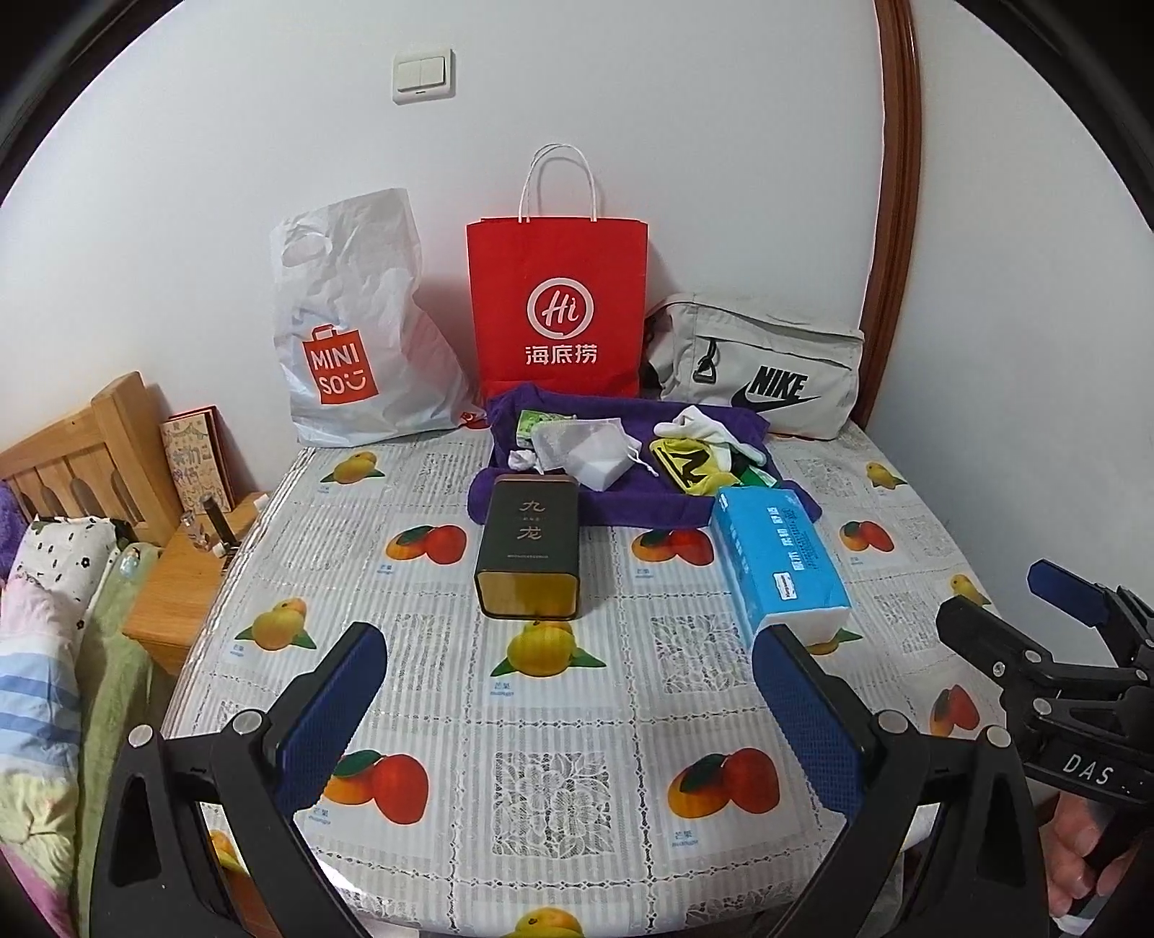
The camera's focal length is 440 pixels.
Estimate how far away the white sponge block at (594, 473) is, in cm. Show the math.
Actual size ≈ 5.5 cm
Edge pixels: (570, 473), (622, 474)
Size in pixels = √((622 − 570)² + (474 − 473)²) = 52 px
Distance = focal length × actual size ÷ size in pixels = 440 × 5.5 ÷ 52 = 46.5 cm
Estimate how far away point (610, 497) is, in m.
0.44
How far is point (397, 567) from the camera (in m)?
0.40
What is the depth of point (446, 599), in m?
0.38
